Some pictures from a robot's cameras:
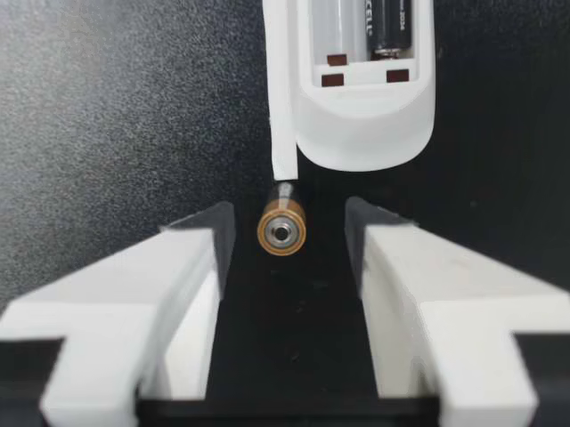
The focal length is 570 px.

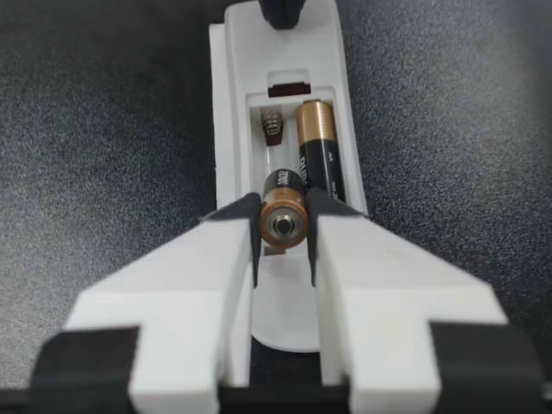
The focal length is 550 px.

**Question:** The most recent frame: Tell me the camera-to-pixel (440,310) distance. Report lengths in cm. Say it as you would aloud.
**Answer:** six centimetres

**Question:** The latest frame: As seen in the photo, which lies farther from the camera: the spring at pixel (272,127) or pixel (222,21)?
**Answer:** pixel (222,21)

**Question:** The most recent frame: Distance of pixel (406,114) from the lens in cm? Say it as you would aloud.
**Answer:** twenty-two centimetres

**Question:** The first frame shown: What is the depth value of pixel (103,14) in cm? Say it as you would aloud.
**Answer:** nineteen centimetres

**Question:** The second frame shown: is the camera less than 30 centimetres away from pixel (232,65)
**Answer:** yes

